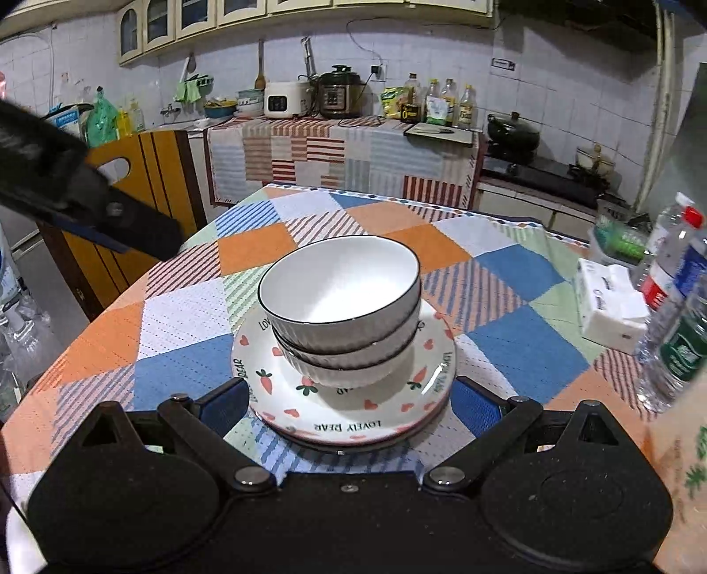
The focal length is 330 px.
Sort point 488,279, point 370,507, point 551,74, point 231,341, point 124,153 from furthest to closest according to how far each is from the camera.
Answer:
point 551,74, point 124,153, point 488,279, point 231,341, point 370,507

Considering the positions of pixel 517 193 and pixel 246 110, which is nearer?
pixel 517 193

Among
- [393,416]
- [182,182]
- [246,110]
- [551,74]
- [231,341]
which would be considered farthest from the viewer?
[246,110]

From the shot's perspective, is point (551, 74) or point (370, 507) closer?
point (370, 507)

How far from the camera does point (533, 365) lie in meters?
0.324

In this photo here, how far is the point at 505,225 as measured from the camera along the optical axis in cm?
58.7

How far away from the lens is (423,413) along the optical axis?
0.765 feet

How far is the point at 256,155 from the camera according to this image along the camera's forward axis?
145.9 centimetres

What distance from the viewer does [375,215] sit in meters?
0.597

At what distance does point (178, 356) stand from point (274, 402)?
153 mm

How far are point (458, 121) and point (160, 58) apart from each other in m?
2.133

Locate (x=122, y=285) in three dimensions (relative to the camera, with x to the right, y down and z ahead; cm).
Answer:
(-49.2, -4.5, 59.0)

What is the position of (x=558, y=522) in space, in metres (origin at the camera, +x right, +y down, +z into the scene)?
(0.035, 0.036, 0.038)

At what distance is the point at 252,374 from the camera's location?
0.275 m

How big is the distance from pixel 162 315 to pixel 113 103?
239.7cm

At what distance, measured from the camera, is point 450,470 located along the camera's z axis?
58 millimetres

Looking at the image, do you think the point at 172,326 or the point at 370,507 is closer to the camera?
the point at 370,507

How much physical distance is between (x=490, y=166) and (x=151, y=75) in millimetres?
2392

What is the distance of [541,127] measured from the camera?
4.133 ft

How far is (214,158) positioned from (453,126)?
4.099 feet

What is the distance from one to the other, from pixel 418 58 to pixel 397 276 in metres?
1.609

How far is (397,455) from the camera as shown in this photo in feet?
0.840

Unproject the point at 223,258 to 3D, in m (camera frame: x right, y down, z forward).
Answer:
(-0.199, -0.076, 0.488)
